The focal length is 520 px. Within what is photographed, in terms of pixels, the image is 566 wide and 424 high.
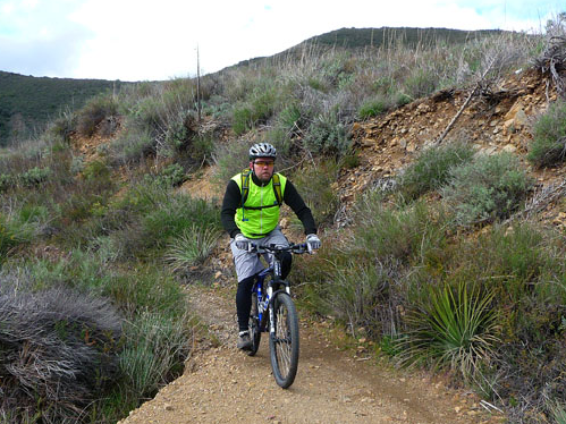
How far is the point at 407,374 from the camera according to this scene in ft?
15.7

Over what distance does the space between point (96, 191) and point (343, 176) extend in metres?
5.54

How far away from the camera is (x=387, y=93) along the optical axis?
1017 cm

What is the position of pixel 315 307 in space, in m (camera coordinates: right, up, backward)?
(0.37, -1.12, -6.09)

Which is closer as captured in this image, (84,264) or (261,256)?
(261,256)

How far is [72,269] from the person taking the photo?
6157 millimetres

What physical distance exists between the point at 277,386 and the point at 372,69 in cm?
871

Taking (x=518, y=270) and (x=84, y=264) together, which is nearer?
(x=518, y=270)

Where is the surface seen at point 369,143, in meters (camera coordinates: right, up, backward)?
(1.45, 1.16, -9.23)

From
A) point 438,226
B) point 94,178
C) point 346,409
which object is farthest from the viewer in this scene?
point 94,178

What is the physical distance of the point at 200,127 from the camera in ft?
40.5

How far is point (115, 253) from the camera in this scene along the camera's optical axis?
7947 mm

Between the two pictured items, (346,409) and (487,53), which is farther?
(487,53)

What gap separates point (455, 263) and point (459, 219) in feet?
4.09

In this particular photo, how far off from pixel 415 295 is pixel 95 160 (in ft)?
34.3

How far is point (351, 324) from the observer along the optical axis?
5.58 meters

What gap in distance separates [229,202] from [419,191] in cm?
371

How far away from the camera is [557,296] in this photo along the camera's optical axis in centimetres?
433

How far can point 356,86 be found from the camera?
10.6m

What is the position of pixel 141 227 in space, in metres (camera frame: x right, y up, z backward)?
(-2.36, -0.26, -8.54)

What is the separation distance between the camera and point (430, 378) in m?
4.67

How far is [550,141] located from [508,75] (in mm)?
2331

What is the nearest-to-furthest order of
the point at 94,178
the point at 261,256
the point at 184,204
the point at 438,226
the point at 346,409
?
1. the point at 346,409
2. the point at 261,256
3. the point at 438,226
4. the point at 184,204
5. the point at 94,178
